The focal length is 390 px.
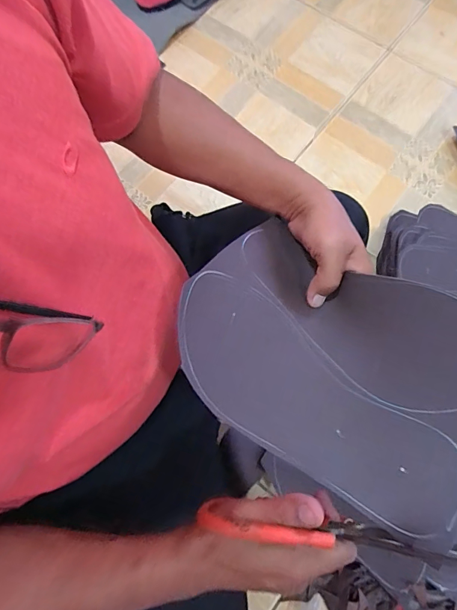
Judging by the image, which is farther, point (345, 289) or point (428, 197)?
point (428, 197)

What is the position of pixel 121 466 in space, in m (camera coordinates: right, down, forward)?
(-0.109, 0.172, 0.449)

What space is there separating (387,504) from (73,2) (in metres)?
0.380

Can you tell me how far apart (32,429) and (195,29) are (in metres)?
0.858

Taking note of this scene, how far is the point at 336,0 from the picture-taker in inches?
30.45

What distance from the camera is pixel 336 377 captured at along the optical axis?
322 mm

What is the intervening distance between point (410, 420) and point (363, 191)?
50.2 cm

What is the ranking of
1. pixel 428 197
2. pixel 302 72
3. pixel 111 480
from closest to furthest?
pixel 111 480
pixel 428 197
pixel 302 72

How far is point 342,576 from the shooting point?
20.70 inches

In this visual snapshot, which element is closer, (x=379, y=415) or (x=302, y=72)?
(x=379, y=415)

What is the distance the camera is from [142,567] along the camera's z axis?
31.2 cm

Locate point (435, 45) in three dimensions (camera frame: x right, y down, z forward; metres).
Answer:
(0.420, -0.526, 0.710)

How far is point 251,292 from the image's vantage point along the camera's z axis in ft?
1.118

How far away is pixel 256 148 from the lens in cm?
37.8

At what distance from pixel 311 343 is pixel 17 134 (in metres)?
0.250

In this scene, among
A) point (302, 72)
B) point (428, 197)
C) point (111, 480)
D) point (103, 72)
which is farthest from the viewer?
point (302, 72)

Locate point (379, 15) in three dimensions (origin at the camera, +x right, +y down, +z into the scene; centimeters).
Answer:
(31.9, -60.6, 74.6)

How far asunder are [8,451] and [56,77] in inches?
9.13

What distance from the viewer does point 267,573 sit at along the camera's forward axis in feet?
0.952

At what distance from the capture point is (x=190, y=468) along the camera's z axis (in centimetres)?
46.1

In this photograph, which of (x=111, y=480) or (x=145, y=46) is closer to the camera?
(x=145, y=46)

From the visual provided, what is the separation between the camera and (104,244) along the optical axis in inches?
11.45

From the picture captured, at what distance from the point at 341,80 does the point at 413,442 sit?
71.1 cm
